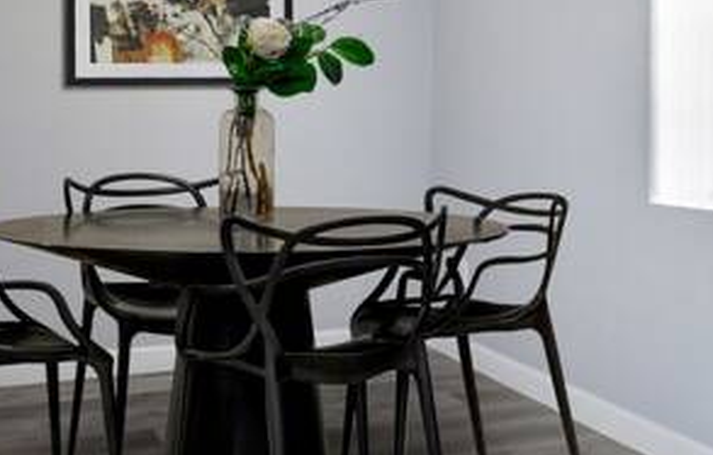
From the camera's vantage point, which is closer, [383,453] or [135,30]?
[383,453]

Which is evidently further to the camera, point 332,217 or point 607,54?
point 607,54

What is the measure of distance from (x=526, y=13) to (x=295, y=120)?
46.2 inches

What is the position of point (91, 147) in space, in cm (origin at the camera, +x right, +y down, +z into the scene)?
(-114, -34, 420)

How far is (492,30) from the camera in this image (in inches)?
171

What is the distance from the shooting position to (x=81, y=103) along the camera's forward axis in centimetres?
416

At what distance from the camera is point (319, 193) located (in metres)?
4.73

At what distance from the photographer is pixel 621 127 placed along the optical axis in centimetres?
360

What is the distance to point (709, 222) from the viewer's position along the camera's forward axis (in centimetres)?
322

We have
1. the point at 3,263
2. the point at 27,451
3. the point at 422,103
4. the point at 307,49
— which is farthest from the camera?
the point at 422,103

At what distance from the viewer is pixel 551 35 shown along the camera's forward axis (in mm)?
3932

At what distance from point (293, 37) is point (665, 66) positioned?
4.45ft

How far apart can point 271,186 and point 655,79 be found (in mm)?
1403

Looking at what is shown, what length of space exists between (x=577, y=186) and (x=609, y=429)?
0.87 meters

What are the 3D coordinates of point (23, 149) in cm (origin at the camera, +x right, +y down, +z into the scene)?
(-139, -32, 408)

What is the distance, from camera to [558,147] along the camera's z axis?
3.95 m

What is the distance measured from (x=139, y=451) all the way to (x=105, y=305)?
0.70 m

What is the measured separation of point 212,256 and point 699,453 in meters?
1.77

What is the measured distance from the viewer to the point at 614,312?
3.68m

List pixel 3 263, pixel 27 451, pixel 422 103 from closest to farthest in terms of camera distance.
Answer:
pixel 27 451 < pixel 3 263 < pixel 422 103

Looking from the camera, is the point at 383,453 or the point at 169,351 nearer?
the point at 383,453

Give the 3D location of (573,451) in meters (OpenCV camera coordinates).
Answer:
(0.61, 0.64, 3.04)

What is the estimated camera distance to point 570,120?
3860mm
